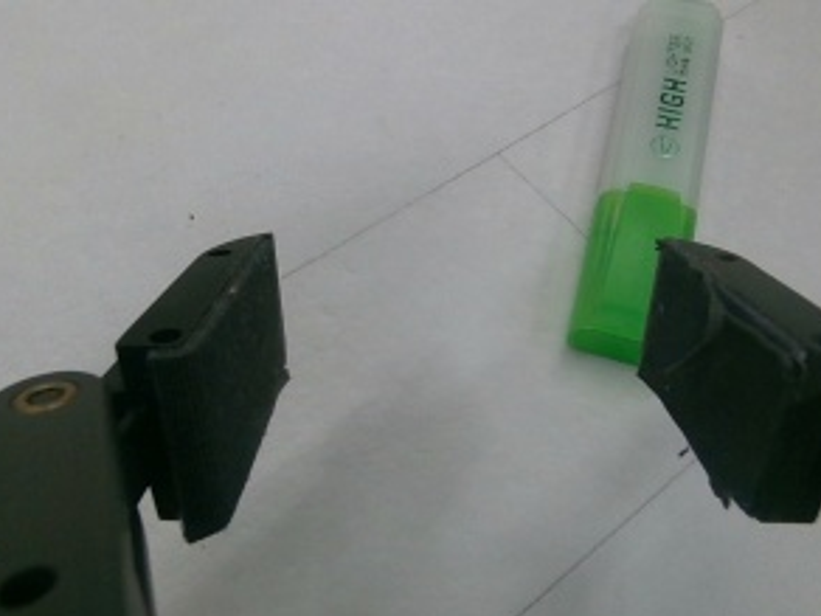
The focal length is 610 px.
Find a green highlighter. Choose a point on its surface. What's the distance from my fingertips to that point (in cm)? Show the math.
Where the fingertips would meet: at (451, 311), depth ~ 10.8 cm
Green highlighter: at (645, 212), depth ~ 14.2 cm
Forward = object depth - fingertip depth = 14.2 - 10.8 = 3.4 cm
Right of the fingertips ~ 4.7 cm
Down from the fingertips ~ -2.5 cm
Straight-line distance = sqrt(forward**2 + right**2 + down**2) = sqrt(3.4**2 + 4.7**2 + (-2.5)**2) = 6.3 cm
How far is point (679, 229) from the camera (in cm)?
14.2
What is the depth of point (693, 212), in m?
0.147
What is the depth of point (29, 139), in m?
0.169
